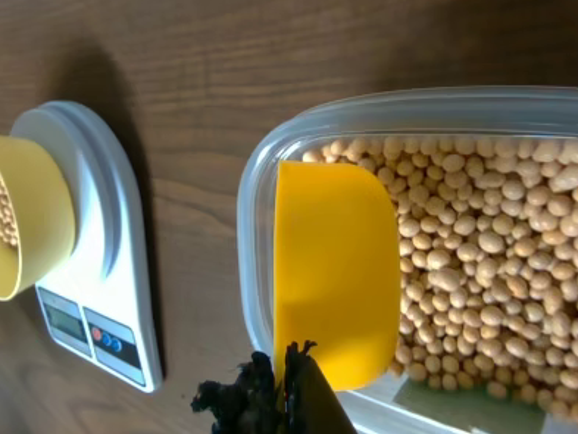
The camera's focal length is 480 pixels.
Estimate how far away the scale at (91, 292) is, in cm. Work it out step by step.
Real span: about 22.0 cm
Edges: (65, 102), (108, 373)
Apparent span = sqrt((108 - 65)^2 + (373 - 102)^2) = 274 px
Depth = focal length * real span / apparent span = 480 * 22.0 / 274 = 38.5 cm
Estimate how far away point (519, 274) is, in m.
0.159
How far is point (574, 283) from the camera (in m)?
0.149
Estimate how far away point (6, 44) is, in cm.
41.4
